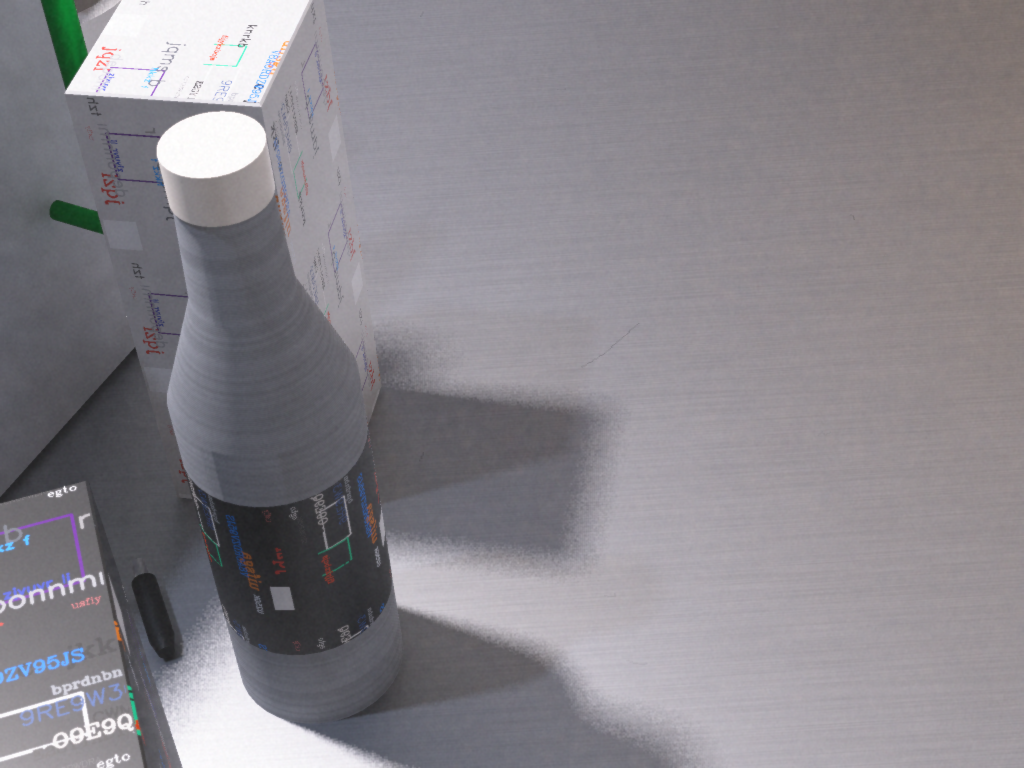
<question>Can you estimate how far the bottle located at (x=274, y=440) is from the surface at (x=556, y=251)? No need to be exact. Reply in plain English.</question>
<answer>From the surface at (x=556, y=251) to the bottle located at (x=274, y=440) it is 299 millimetres.</answer>
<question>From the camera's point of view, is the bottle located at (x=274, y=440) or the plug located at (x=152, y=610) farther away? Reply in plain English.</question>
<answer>In this photo, of the plug located at (x=152, y=610) and the bottle located at (x=274, y=440), the more distant one is the plug.</answer>
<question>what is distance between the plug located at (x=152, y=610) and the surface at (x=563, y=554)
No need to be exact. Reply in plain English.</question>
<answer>The straight-line distance between the plug located at (x=152, y=610) and the surface at (x=563, y=554) is 155 millimetres.</answer>
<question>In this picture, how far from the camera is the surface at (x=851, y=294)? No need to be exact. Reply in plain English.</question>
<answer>The range from the camera to the surface at (x=851, y=294) is 774 millimetres.</answer>
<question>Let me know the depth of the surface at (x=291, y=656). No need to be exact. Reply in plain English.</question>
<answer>The range from the camera to the surface at (x=291, y=656) is 602 millimetres.</answer>
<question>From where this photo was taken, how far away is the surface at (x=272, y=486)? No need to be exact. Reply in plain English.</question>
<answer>The camera is separated from the surface at (x=272, y=486) by 543 millimetres.</answer>
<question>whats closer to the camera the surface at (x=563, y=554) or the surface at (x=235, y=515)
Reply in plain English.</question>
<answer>Of the surface at (x=563, y=554) and the surface at (x=235, y=515), the camera is closer to the surface at (x=235, y=515).</answer>
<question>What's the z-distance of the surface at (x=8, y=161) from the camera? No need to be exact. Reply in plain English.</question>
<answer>The surface at (x=8, y=161) is at a depth of 660 millimetres.</answer>
